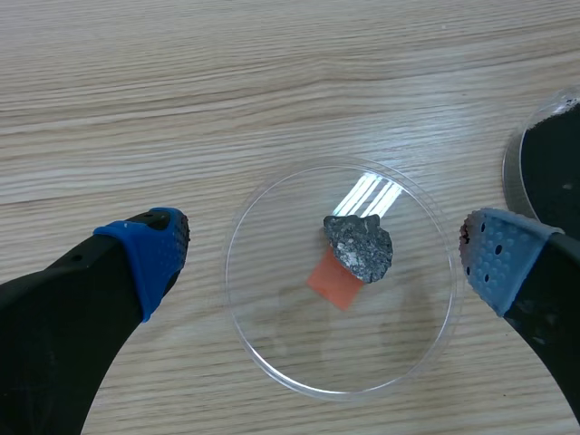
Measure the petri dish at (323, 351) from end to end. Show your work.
True size ≈ 9.8 cm
Endpoints: (330, 158), (353, 399)
Size in the image = sqrt((353 - 330)^2 + (399 - 158)^2) = 242 px
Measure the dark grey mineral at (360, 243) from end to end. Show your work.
True size ≈ 2.7 cm
Endpoints: (349, 216), (376, 280)
Size in the image = sqrt((376 - 349)^2 + (280 - 216)^2) = 69 px
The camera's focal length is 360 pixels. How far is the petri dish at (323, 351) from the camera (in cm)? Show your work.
Depth = focal length * true size / size in the image = 360 * 9.8 / 242 = 14.6 cm
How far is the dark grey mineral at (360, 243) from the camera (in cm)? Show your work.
Depth = focal length * true size / size in the image = 360 * 2.7 / 69 = 14.1 cm
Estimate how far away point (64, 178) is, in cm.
15.5
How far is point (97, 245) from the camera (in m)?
0.08
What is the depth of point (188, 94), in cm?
16.5
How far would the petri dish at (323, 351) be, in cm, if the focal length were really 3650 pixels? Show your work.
Depth = focal length * true size / size in the image = 3650 * 9.8 / 242 = 147.8 cm
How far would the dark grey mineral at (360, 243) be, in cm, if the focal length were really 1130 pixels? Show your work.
Depth = focal length * true size / size in the image = 1130 * 2.7 / 69 = 44.2 cm
